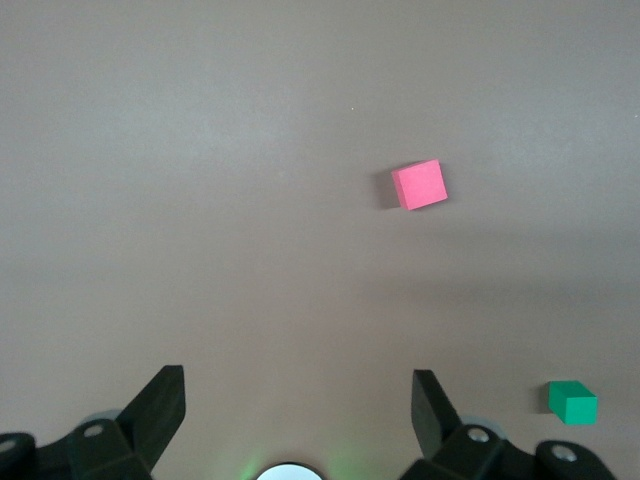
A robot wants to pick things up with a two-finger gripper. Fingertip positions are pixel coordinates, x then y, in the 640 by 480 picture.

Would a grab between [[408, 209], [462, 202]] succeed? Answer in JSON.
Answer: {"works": false, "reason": "finger_hits_object"}

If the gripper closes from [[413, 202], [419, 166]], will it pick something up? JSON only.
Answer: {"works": false, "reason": "too_narrow"}

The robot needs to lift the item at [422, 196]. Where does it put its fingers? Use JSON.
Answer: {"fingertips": [[391, 192], [443, 175]]}

